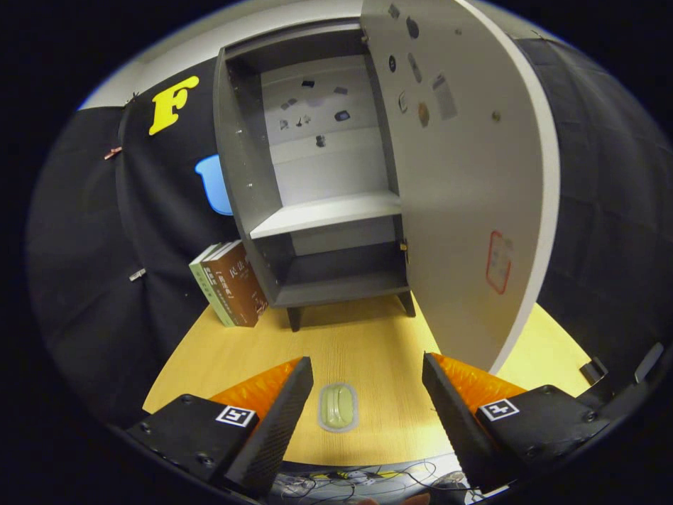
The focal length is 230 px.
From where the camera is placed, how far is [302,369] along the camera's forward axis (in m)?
0.12

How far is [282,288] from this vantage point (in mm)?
639

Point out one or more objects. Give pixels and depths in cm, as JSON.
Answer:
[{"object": "wooden table", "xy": [360, 351], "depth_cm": 51.0}, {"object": "small grey cabinet", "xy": [324, 216], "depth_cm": 49.4}]

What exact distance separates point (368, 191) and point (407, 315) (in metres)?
0.45

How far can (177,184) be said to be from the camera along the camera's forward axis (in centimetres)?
81.0

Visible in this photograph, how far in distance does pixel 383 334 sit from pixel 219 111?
28.25 inches

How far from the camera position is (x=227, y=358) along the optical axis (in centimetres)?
56.1

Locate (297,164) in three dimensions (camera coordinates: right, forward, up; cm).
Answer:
(-13.0, 68.9, 32.1)

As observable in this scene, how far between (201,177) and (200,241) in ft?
1.05

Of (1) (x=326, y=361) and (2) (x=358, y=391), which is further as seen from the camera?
(1) (x=326, y=361)

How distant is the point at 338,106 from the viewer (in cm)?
59.7

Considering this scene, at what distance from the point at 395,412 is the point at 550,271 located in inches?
37.58

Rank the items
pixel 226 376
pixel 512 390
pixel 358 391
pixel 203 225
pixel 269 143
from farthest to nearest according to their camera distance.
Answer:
pixel 203 225
pixel 269 143
pixel 226 376
pixel 358 391
pixel 512 390

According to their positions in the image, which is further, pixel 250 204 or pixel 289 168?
pixel 289 168

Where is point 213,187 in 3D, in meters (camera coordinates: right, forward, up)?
(-0.518, 0.836, 0.309)

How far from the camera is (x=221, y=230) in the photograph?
3.006 feet

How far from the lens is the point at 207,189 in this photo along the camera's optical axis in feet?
2.75

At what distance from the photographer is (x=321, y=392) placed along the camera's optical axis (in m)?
0.41
